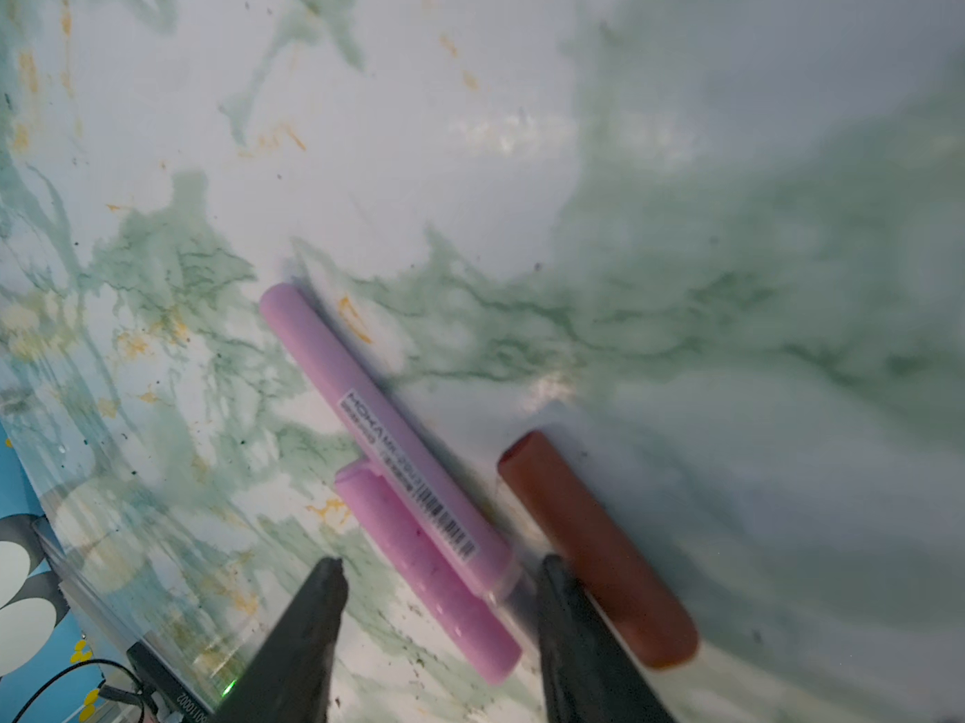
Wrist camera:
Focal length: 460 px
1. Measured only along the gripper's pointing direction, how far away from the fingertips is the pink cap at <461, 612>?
roughly 0.2 inches
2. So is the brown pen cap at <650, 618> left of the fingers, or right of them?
right
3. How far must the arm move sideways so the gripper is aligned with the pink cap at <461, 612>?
0.3 inches to the right
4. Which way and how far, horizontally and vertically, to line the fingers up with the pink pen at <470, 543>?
0.3 inches to the right; 0.1 inches up
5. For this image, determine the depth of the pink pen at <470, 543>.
roughly 3.9 inches
